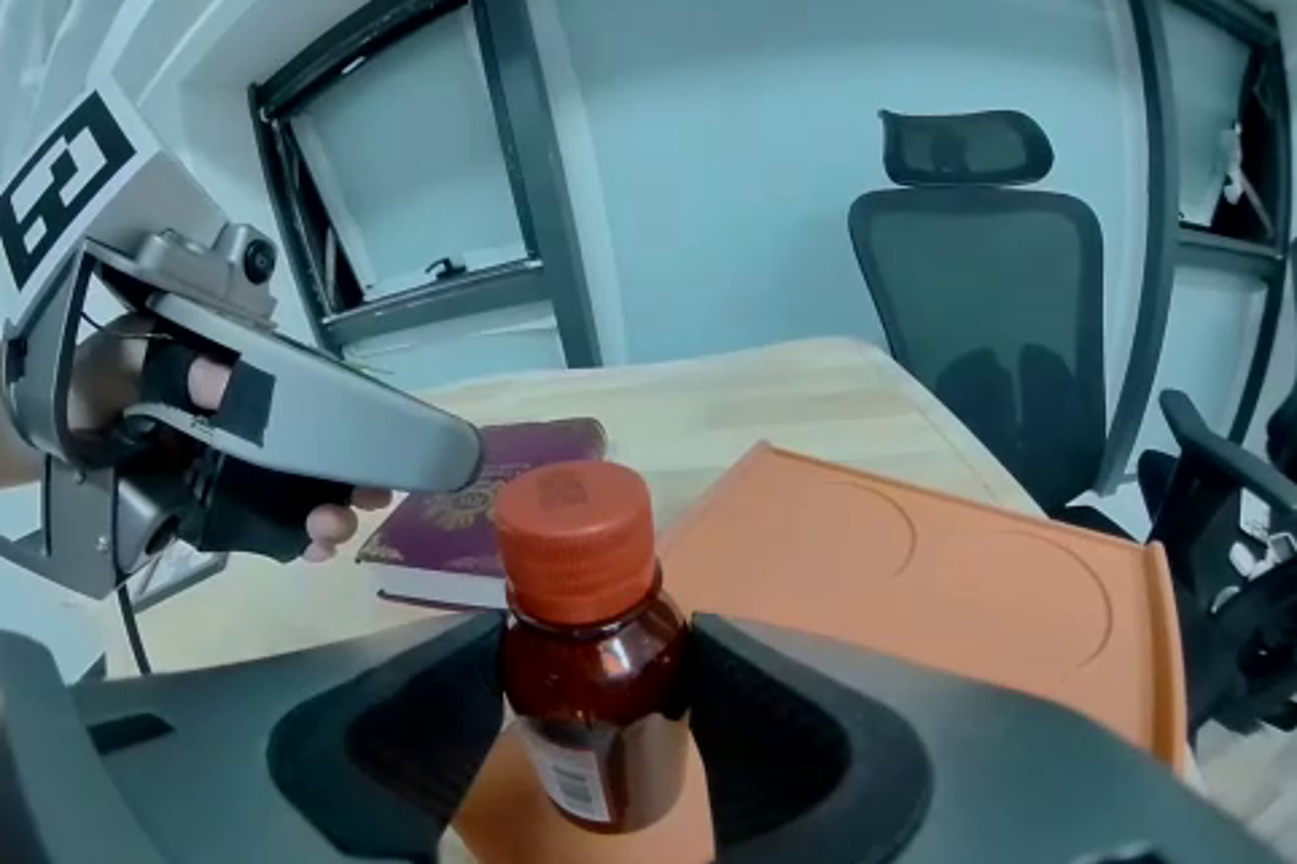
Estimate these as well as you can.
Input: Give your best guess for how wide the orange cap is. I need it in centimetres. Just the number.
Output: 3
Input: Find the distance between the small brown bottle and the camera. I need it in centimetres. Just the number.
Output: 9
